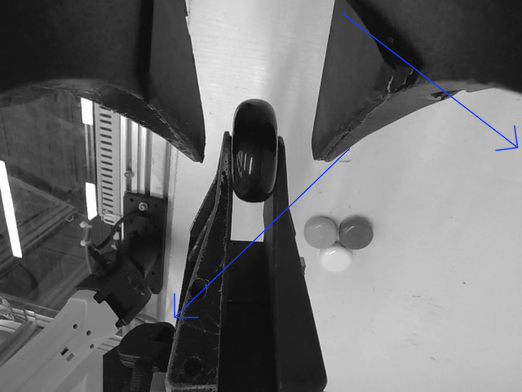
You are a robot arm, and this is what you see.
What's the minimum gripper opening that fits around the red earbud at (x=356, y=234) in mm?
My estimate is 48 mm.
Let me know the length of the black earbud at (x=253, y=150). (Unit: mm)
It's 48 mm long.
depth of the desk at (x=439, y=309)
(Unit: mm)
The camera is 518 mm from the desk at (x=439, y=309).
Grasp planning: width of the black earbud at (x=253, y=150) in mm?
Just about 20 mm.
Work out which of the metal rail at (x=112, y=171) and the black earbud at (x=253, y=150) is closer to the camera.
Looks like the black earbud.
